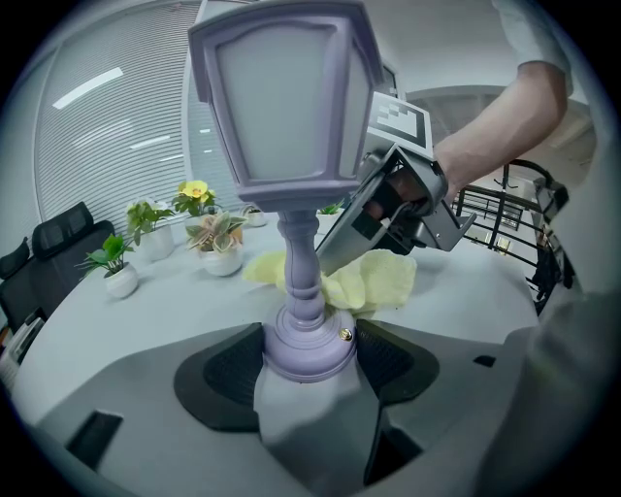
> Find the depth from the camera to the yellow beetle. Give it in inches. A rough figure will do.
no yellow beetle in view
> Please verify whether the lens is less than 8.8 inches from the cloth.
yes
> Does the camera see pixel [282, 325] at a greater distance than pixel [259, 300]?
no
